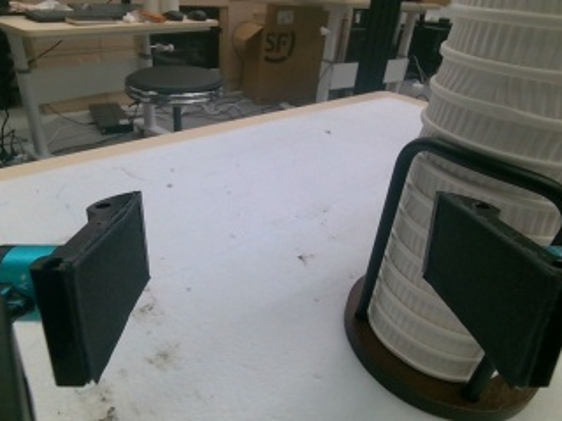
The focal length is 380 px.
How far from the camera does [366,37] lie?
1465mm

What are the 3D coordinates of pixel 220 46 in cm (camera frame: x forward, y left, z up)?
(278.9, 45.3, 121.7)

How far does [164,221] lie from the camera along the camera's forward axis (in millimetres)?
317

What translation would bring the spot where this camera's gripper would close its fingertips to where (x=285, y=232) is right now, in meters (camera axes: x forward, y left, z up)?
(0.207, -0.002, -0.011)

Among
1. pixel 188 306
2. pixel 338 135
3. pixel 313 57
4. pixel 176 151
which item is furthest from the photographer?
pixel 313 57

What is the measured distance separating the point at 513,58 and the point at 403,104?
600mm

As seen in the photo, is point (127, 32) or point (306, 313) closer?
point (306, 313)

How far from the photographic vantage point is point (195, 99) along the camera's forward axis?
114.1cm

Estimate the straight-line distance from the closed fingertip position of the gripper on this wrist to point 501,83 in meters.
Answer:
0.095

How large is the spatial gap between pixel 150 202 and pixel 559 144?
29.6cm

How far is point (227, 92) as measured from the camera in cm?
295.6

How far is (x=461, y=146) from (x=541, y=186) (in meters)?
0.031

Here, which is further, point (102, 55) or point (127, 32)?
point (102, 55)

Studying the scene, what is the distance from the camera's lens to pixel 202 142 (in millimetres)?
467

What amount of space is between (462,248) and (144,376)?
0.172 m

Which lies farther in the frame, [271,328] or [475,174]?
[271,328]

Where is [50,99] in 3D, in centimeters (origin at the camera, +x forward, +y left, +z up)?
(166.1, 105.8, 51.1)

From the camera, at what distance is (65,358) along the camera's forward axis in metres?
0.066

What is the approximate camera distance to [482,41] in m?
0.141

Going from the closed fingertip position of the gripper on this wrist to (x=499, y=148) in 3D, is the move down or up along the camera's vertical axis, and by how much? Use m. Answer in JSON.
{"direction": "up", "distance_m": 0.030}

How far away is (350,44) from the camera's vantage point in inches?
98.84

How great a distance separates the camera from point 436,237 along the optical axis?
0.350 feet

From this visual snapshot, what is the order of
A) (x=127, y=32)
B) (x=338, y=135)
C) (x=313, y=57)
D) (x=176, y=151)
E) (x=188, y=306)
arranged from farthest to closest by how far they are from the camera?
1. (x=313, y=57)
2. (x=127, y=32)
3. (x=338, y=135)
4. (x=176, y=151)
5. (x=188, y=306)

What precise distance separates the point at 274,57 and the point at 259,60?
113 mm

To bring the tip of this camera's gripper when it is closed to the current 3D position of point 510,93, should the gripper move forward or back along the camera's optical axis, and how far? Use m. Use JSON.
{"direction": "forward", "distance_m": 0.023}

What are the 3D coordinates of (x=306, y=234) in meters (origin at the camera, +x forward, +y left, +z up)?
(0.321, -0.020, -0.020)

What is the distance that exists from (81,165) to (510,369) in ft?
1.347
